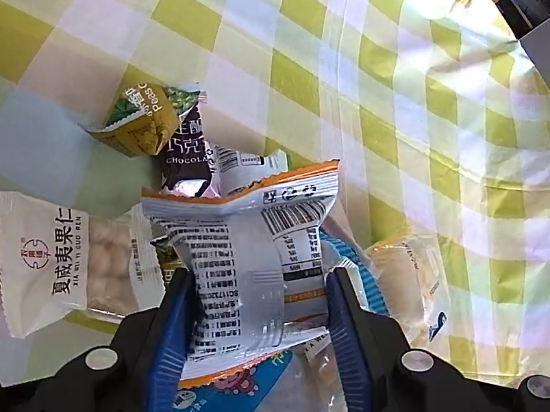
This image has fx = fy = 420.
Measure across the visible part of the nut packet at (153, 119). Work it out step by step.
Physical span ≈ 3.6 cm
Opposite edges: (122, 92), (172, 135)
Apparent span = √((172 − 122)² + (135 − 92)²) = 66 px
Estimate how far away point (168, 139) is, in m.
0.227
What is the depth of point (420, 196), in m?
0.429
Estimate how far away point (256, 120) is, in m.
0.319
